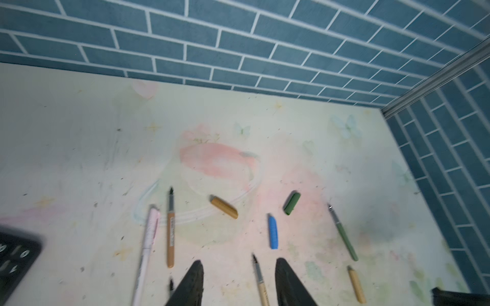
the smooth pale pink pen depth along approach from fingertips: 166 mm.
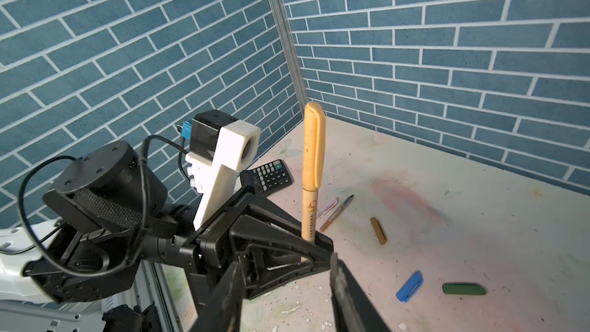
the gold pen seen at (314, 112) depth along approach from fingertips: 66 mm.
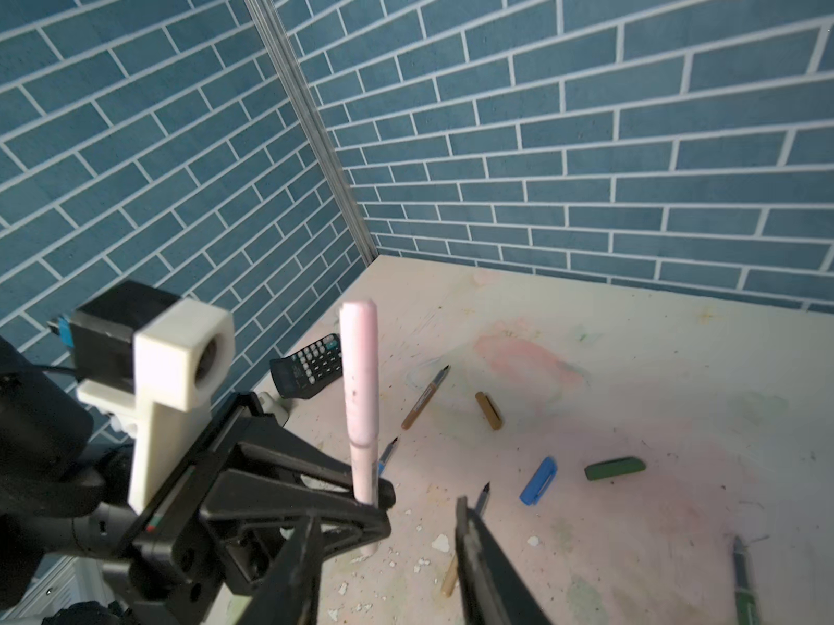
the green pen seen at (745, 595) depth along approach from fingertips: 102 mm.
